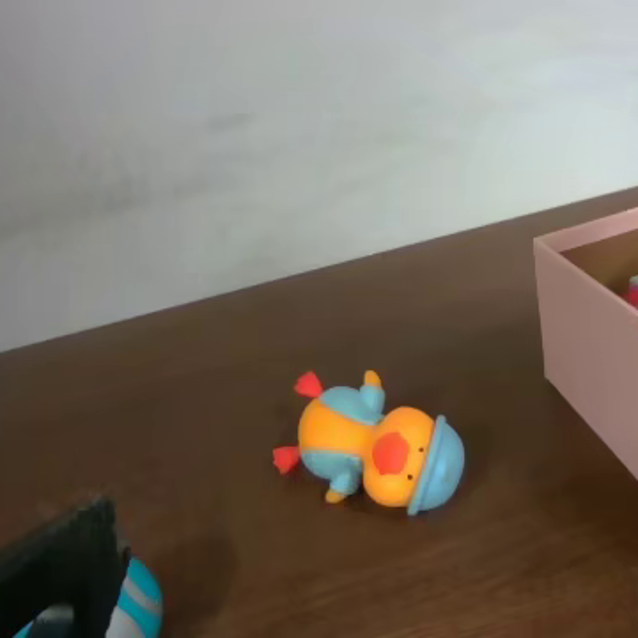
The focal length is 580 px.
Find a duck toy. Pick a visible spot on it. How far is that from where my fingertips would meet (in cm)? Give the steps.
Where the fingertips would meet: pixel (396, 524), depth ≈ 9.5 cm
Duck toy: pixel (390, 452), depth ≈ 29.2 cm
Forward = object depth − fingertip depth = 29.2 − 9.5 = 19.7 cm
Right of the fingertips ≈ -0.5 cm
Down from the fingertips ≈ 3.3 cm
Total distance = √(forward² + right² + down²) = √(19.7² + (-0.5)² + 3.3²) = 20.0 cm
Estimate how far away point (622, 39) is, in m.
0.572
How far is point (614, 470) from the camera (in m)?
0.311
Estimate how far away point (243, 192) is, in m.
0.578
